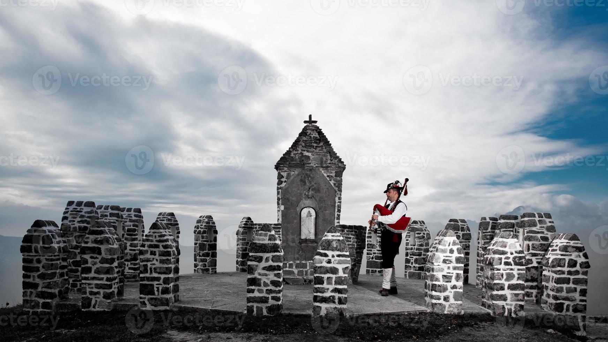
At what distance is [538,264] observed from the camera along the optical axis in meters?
12.3

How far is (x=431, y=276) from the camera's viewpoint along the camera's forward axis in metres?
9.80

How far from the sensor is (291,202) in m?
14.3

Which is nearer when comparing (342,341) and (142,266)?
(342,341)

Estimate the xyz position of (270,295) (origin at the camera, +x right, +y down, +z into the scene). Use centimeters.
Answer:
(-78, 288, 888)

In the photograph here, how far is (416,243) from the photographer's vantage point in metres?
17.3

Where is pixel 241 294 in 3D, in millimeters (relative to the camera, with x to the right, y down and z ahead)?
(-1886, 3713, 11609)

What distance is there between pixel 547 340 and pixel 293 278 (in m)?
7.80

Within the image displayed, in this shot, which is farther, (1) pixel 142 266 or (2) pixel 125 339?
(1) pixel 142 266

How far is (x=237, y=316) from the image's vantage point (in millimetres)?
8688

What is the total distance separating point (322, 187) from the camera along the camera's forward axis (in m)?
14.4

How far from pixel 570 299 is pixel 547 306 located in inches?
23.8

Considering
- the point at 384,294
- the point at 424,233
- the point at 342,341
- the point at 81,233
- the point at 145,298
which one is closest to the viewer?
the point at 342,341

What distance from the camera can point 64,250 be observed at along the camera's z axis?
10.8 meters

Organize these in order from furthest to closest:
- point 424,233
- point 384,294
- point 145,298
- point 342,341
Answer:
point 424,233 → point 384,294 → point 145,298 → point 342,341

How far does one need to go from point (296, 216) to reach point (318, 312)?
5.76 metres

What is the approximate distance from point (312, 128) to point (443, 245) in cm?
682

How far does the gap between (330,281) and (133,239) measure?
10.6 metres

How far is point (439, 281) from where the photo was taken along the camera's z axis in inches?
380

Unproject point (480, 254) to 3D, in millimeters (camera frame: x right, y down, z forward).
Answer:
(6769, 3190, 14742)

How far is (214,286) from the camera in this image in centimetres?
1310

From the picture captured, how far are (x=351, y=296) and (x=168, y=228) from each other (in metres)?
5.49

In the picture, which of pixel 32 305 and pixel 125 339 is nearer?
pixel 125 339
